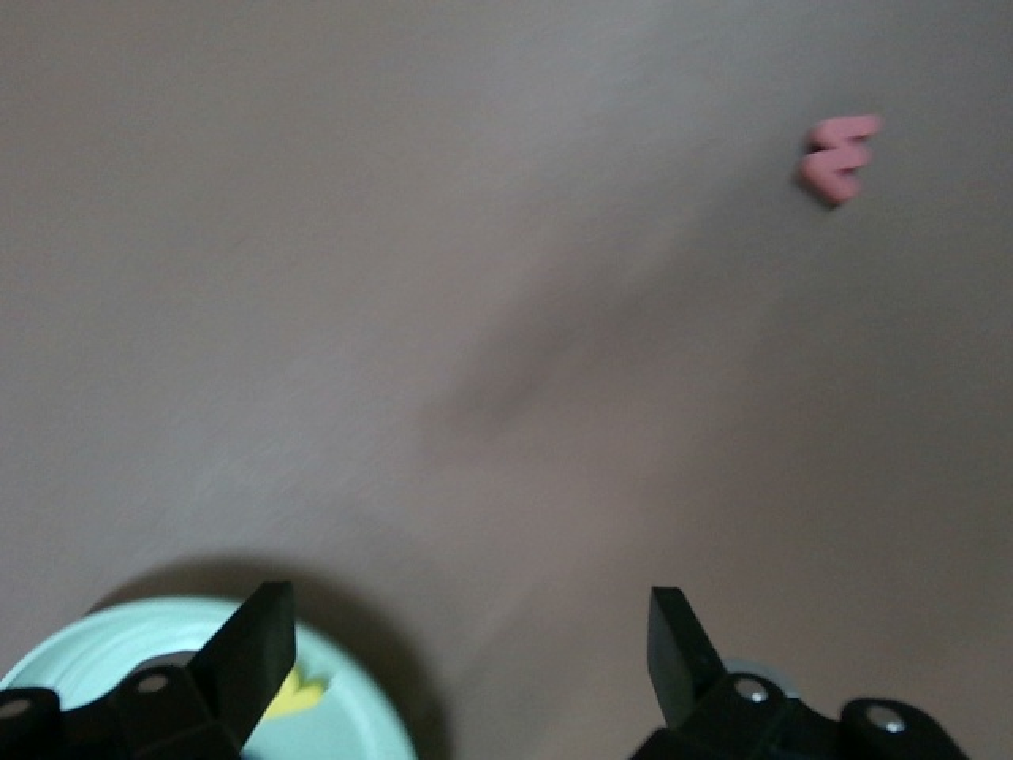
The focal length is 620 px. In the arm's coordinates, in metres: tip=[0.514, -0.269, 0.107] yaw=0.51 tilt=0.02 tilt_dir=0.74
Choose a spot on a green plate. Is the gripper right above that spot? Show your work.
Green plate: at (368, 718)
Where the gripper would land: (483, 503)
Offset right in the image ≈ -0.054 m
Offset up in the image ≈ -0.093 m
Image right, in the arm's axes = (cos(yaw), sin(yaw)) = (cos(0.51), sin(0.51)) = (0.873, 0.488)
Image up, in the arm's axes = (-sin(yaw), cos(yaw)) = (-0.488, 0.873)
Move = offset right × image right + offset up × image up = -0.054 × (0.873, 0.488) + (-0.093) × (-0.488, 0.873) = (-0.002, -0.108) m
Target = tip + move = (0.514, -0.269) + (-0.002, -0.108) = (0.512, -0.377) m
Length of the move = √((-0.002)² + (-0.108)²) = 0.108 m
Lined up (within 0.02 m)? 0.108 ≥ 0.02, so no
